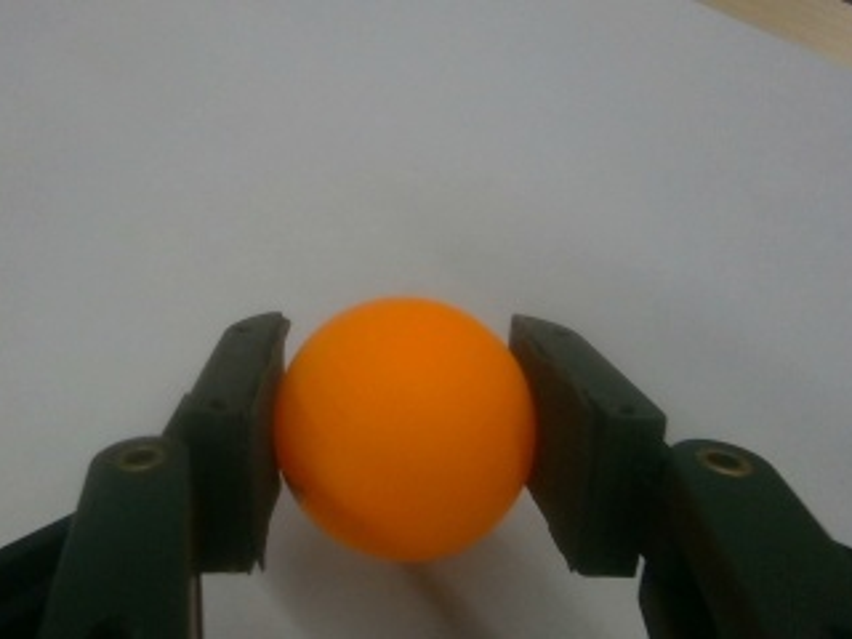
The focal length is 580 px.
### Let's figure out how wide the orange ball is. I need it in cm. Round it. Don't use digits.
Four centimetres

